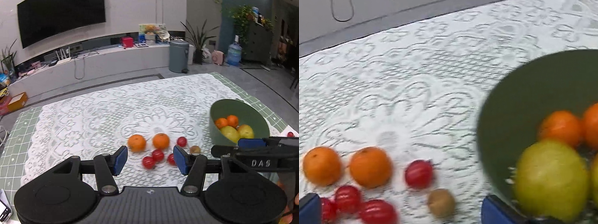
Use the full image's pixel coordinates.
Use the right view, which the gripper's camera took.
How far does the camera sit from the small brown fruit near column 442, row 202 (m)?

Roughly 0.276 meters.

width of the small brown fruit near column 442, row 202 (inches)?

I'd put it at 1.0 inches.

